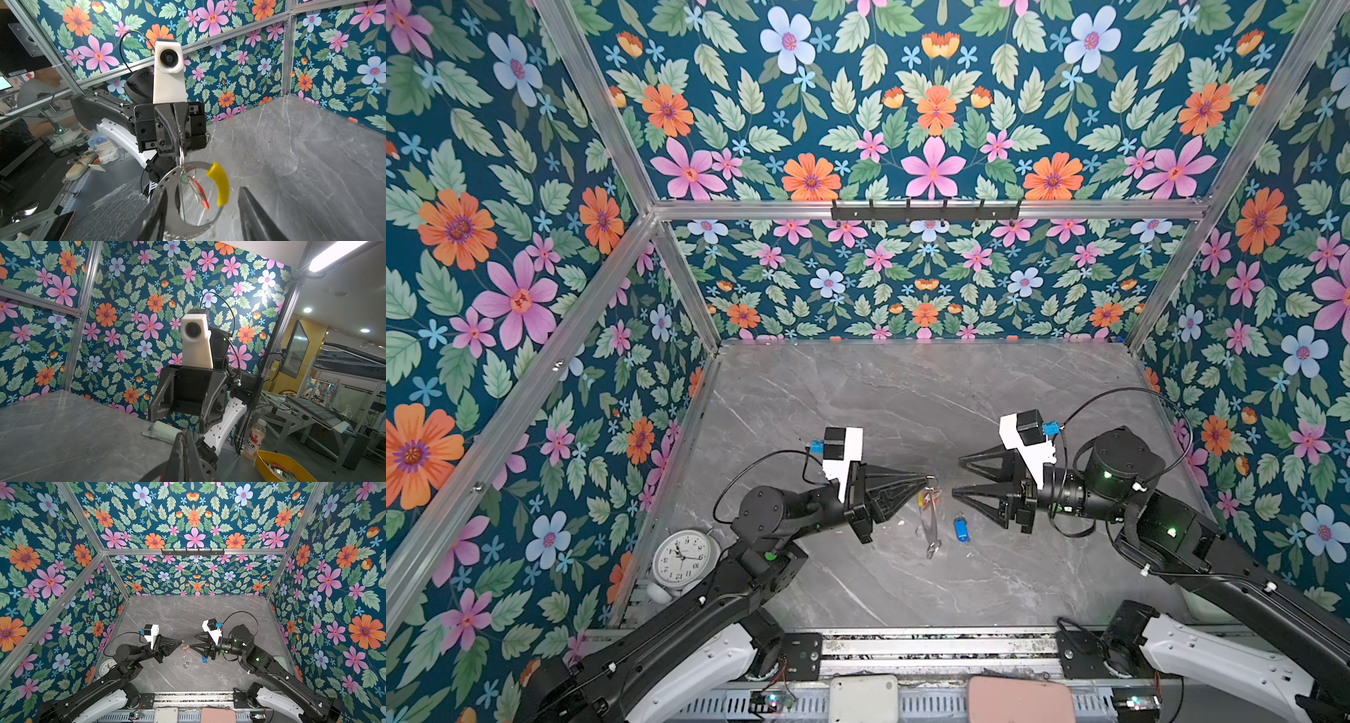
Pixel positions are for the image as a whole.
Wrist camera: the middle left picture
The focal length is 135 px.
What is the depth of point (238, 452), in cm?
70.6
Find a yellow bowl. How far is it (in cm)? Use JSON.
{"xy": [280, 468], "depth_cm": 67.4}
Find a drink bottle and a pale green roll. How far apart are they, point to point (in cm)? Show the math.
Drink bottle: at (254, 439), depth ≈ 68.1 cm
Pale green roll: at (165, 429), depth ≈ 63.6 cm
Offset in the image plane ≈ 45.3 cm
Depth offset = 68.1 - 63.6 = 4.5 cm
Total distance = √(offset in the image plane² + depth offset²) = √(45.3² + 4.5²) = 45.5 cm
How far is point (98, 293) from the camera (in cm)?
73.1
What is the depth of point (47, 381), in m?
0.672
